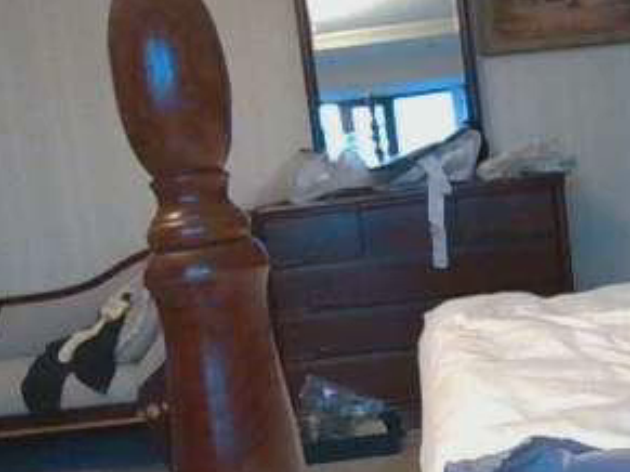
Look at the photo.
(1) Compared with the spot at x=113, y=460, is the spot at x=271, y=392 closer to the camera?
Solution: yes
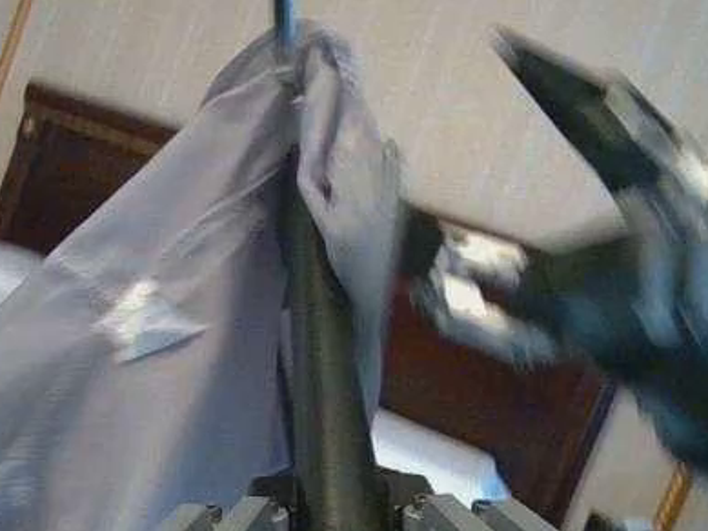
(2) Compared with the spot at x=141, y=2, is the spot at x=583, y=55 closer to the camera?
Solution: yes
